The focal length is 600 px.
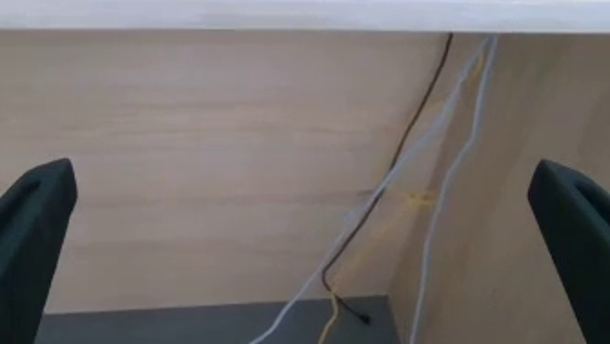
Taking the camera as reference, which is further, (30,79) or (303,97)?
(303,97)

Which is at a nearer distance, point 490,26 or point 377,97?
point 490,26

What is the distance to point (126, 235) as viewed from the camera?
1.038 metres

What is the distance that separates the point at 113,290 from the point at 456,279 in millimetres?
641

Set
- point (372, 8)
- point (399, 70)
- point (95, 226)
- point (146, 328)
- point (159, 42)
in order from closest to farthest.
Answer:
point (372, 8)
point (159, 42)
point (399, 70)
point (95, 226)
point (146, 328)

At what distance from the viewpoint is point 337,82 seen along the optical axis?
892 mm

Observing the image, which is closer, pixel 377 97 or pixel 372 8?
pixel 372 8

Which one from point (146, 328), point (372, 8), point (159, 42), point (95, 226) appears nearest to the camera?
point (372, 8)

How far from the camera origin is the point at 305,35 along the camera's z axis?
2.722 feet

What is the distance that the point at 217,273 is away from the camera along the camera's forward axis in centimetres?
114.8

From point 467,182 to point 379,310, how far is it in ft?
1.413

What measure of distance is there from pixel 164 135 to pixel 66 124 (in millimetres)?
144

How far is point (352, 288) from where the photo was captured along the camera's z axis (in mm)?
1237

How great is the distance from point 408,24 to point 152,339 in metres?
1.006

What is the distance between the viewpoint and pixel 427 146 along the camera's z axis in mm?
990

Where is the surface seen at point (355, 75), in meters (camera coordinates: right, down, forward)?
(0.072, -0.137, 0.886)

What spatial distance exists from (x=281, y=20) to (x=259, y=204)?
78.2cm

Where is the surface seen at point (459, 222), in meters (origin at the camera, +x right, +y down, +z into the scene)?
(0.240, 0.083, 0.953)

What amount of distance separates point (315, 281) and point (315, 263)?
0.196ft

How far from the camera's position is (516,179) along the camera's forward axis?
80.8cm

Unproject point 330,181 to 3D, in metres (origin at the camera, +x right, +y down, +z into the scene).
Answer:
(0.041, 0.019, 1.023)

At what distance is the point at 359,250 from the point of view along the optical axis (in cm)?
115.6

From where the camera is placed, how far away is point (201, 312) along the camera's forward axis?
3.910 ft
